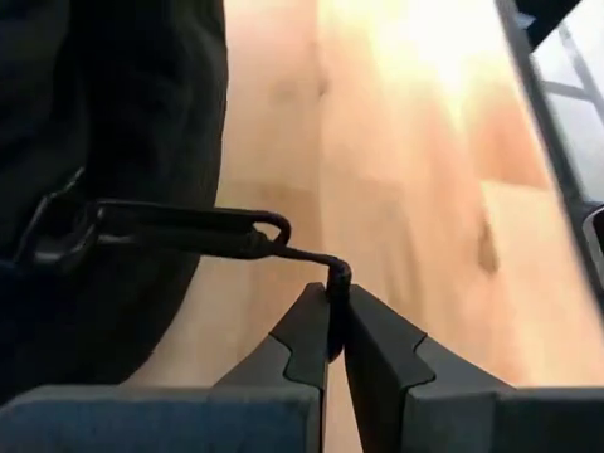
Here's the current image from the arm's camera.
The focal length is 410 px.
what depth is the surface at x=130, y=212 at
The z-distance from the camera to the surface at x=130, y=212 is 96 mm.

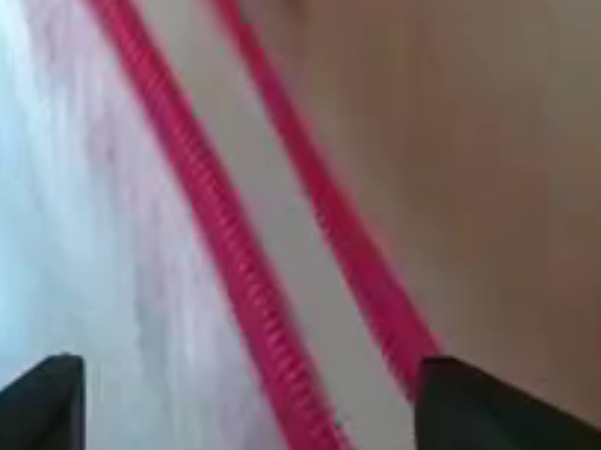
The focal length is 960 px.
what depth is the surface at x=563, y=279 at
The z-distance from the camera to the surface at x=563, y=279 is 123 mm.

